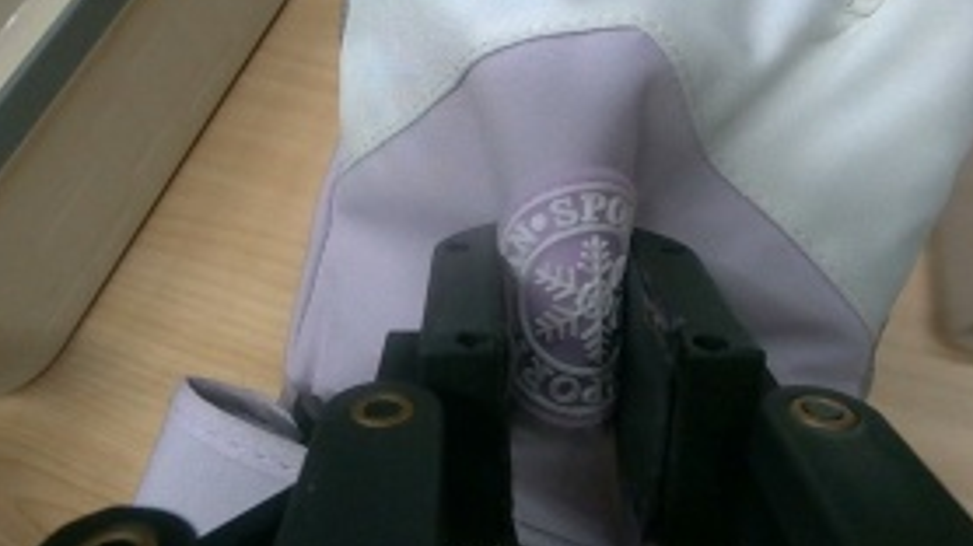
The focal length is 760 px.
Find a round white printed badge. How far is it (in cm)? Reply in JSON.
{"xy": [572, 299], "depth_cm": 9.1}
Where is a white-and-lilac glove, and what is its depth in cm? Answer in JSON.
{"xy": [687, 50], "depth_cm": 9.2}
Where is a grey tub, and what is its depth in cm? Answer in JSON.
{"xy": [5, 103], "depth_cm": 25.3}
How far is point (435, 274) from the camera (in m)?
0.091
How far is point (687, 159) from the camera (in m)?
0.099
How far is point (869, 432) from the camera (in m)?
0.067
